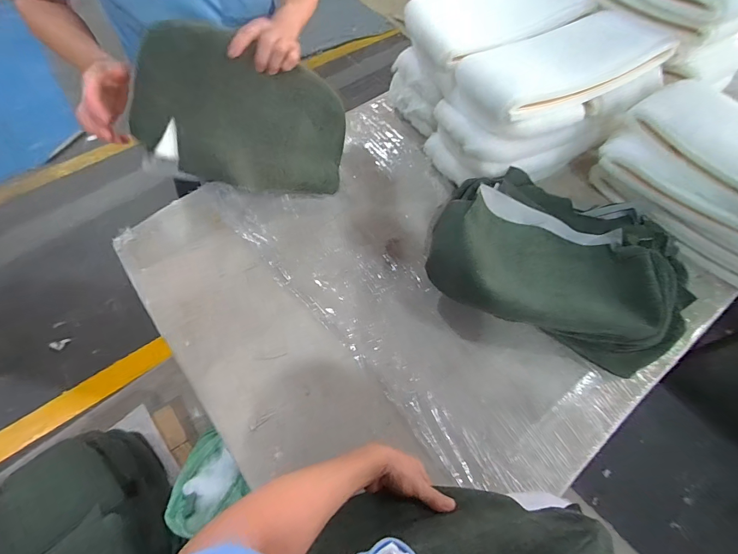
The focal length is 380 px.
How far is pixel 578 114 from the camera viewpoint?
800 mm

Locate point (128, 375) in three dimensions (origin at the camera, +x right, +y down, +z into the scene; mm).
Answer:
(-941, 384, 1494)

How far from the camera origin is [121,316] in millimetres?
1559

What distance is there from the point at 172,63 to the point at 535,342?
2.540 ft

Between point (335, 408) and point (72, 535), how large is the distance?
25.96 inches

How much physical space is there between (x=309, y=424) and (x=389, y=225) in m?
0.467

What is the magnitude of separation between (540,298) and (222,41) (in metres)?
0.710

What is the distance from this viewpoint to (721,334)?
1346 millimetres

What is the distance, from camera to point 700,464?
3.971ft

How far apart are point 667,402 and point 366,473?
135.5 centimetres

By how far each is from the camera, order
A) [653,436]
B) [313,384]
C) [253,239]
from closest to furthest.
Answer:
[313,384] < [253,239] < [653,436]

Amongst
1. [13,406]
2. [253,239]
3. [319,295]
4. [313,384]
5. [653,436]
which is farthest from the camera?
[13,406]

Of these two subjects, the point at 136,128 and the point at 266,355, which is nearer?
the point at 136,128

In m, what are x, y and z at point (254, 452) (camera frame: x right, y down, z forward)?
(-0.195, 0.298, 0.645)

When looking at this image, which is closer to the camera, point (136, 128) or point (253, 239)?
point (136, 128)

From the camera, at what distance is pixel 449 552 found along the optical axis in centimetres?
40.6

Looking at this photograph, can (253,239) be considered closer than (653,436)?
Yes

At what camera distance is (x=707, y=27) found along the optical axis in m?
0.741

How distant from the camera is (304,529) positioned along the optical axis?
1.291ft

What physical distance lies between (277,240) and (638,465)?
137.5cm

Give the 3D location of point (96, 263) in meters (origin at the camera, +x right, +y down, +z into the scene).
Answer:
(-1.113, -0.054, 1.568)

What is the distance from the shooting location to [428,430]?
0.673 meters

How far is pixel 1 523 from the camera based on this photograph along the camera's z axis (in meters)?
0.888
